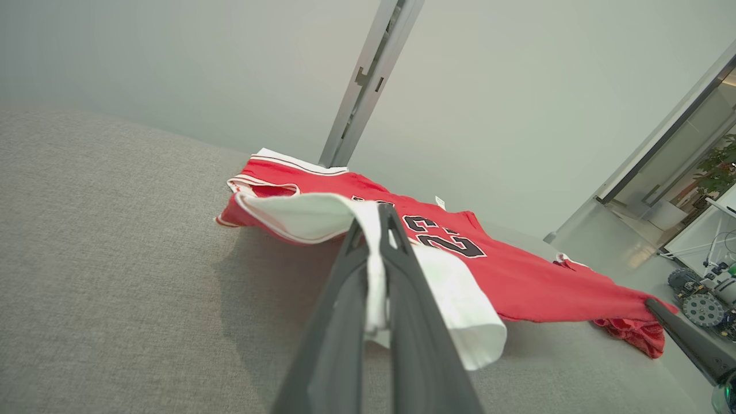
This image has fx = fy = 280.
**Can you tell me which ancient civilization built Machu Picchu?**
The Inca

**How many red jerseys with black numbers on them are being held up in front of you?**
There is one red jersey with black numbers held up in front of me.

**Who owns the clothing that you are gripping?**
I can't tell who owns it from the photo.

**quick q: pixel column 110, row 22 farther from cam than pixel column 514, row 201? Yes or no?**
No

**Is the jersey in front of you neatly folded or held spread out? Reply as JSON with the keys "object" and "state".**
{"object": "jersey", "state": "held spread out"}

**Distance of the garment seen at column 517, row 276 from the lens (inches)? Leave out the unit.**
12.3

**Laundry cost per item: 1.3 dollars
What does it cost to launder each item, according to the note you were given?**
The note says it costs 1.3 dollars per item.

